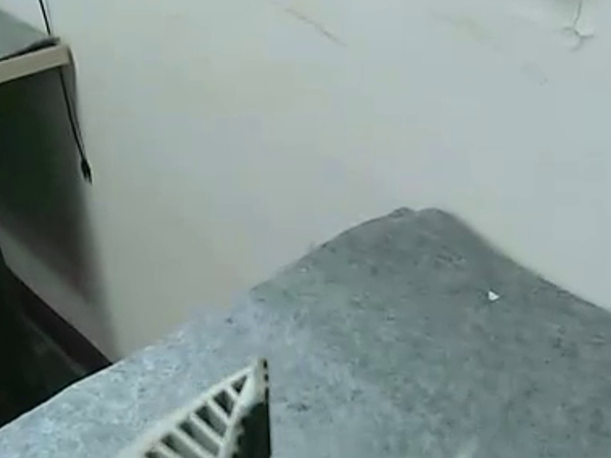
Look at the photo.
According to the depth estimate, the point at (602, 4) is 48 centimetres from the camera.
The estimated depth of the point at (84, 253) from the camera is 136 centimetres.
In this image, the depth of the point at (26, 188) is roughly 144 centimetres.
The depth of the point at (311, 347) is 45 centimetres.
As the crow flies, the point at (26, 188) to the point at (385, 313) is 113 centimetres.
